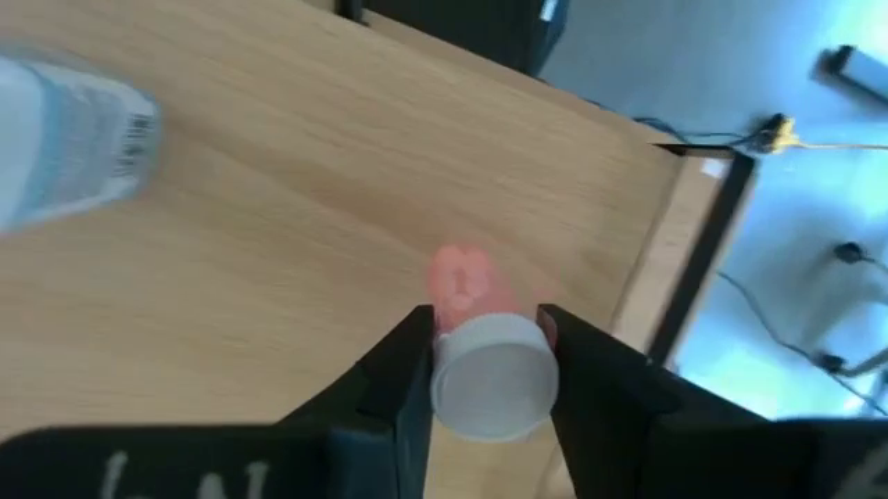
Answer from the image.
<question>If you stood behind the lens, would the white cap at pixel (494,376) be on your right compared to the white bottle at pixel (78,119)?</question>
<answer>Yes.</answer>
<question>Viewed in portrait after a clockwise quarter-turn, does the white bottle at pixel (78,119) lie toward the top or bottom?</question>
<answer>Top.</answer>
